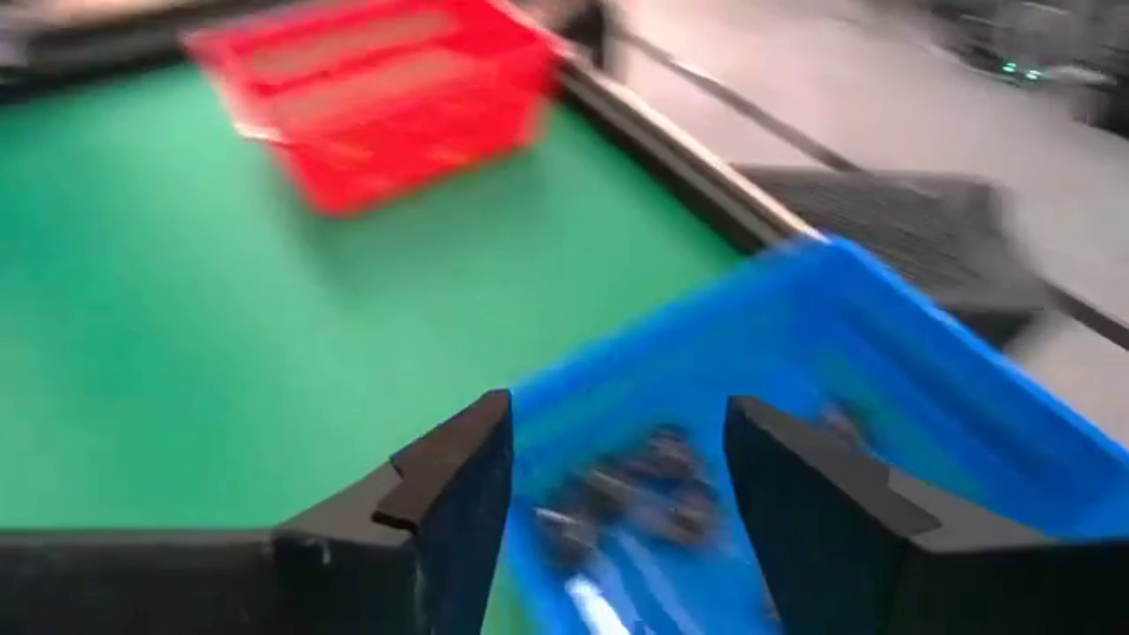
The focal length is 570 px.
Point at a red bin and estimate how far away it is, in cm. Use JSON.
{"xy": [346, 89], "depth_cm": 33.8}
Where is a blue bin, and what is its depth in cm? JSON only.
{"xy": [808, 334], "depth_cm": 22.1}
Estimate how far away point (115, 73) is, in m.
0.367
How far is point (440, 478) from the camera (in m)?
0.070
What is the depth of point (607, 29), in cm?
39.0
